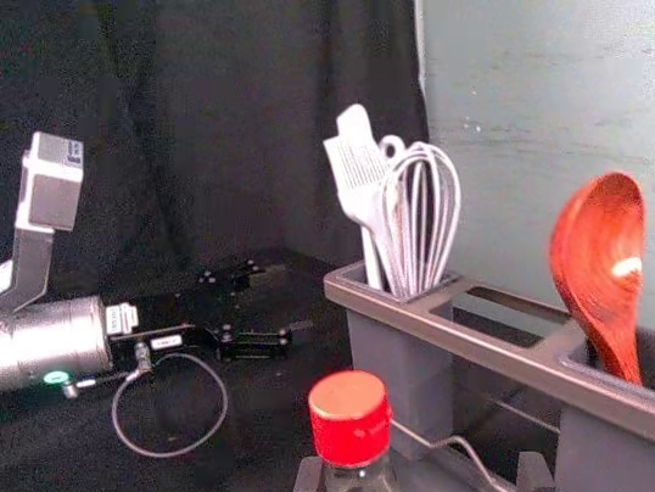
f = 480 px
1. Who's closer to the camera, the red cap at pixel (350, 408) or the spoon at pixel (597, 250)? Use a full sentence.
Of the red cap at pixel (350, 408) and the spoon at pixel (597, 250), nearest the camera position is the red cap.
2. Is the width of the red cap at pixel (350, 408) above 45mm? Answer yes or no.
No
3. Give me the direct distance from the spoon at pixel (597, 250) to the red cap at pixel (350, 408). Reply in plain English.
Straight-line distance, the spoon at pixel (597, 250) to the red cap at pixel (350, 408): 5.1in.
